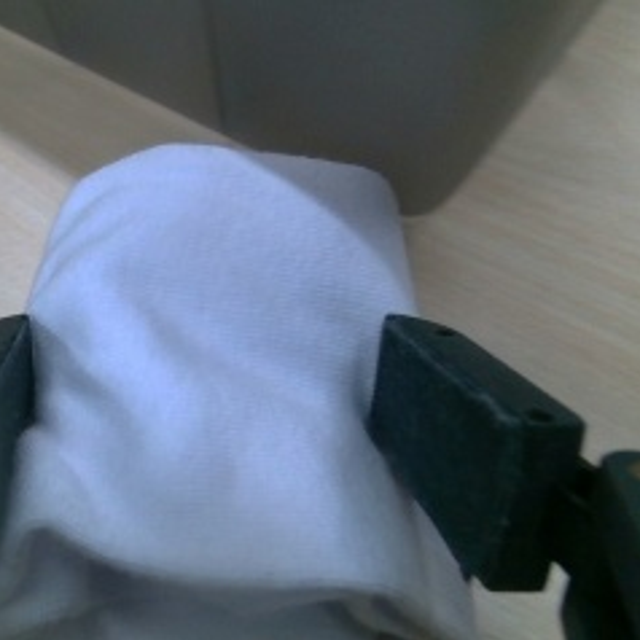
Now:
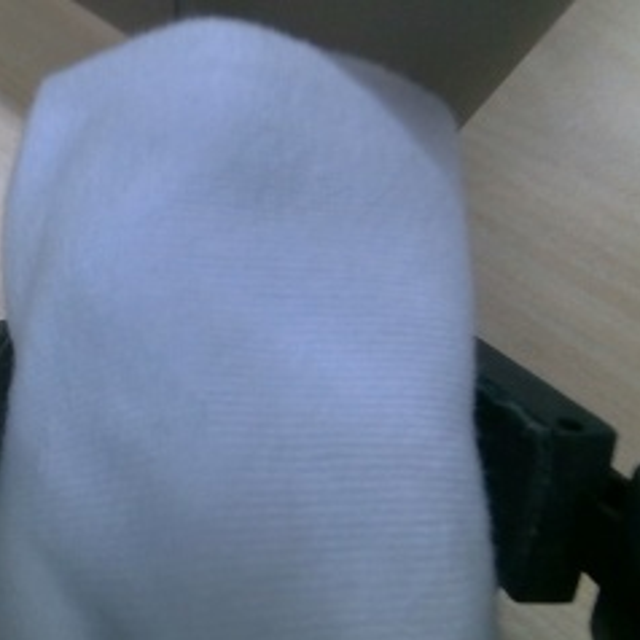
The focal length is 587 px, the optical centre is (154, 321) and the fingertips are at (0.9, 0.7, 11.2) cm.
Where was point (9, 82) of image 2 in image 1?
[85, 163]
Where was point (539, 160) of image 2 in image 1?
[568, 181]
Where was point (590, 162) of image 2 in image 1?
[620, 179]
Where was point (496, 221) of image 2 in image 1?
[529, 240]
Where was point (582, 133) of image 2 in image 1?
[610, 154]
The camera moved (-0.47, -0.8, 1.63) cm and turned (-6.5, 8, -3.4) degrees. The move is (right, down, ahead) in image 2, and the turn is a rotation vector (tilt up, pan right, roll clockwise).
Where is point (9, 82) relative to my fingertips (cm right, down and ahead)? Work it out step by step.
In image 1: (85, 163)
Lens distortion: small
Corrected for the turn = (85, 163) rotated by (6.5, -8, 3.4) degrees = (8, 77)
Disparity in y = 77 − 82 = -5 px, too small to triangulate
Depth by eye ≈ 13.3 cm
Right of the camera = (x − centre x) × depth / focal length = (9 − 154) × 13.3 / 587 = -3.3 cm
Down from the camera = (y − centre y) × depth / focal length = (82 − 321) × 13.3 / 587 = -5.4 cm
From the fingertips = (right, down, depth) − fingertips = (-3.3, -5.4, 13.3) − (0.9, 0.7, 11.2) = (-4.2, -6.1, 2.1) cm
Is that point where the fingertips would close? no
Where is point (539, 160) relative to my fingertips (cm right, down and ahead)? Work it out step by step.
In image 1: (568, 181)
Lens distortion: small
Corrected for the turn = (568, 181) rotated by (6.5, -8, 3.4) degrees = (474, 145)
Disparity in x = 474 − 539 = -65 px
Pixels from centre = 474 − 154 = 320 px
Depth = (focal length × move right − pixels from centre × move ahead) / disparity = (587 × (-0.47) − 320 × 1.63) / (-65) = (-275.89 − 521.6) / (-65) = -797.49 / (-65) = 12.3 cm
Right of the camera = (x − centre x) × depth / focal length = (539 − 154) × 12.3 / 587 = 8.1 cm
Down from the camera = (y − centre y) × depth / focal length = (160 − 321) × 12.3 / 587 = -3.4 cm
From the fingertips = (right, down, depth) − fingertips = (8.1, -3.4, 12.3) − (0.9, 0.7, 11.2) = (7.2, -4.1, 1.1) cm
Is that point where the fingertips would close? no
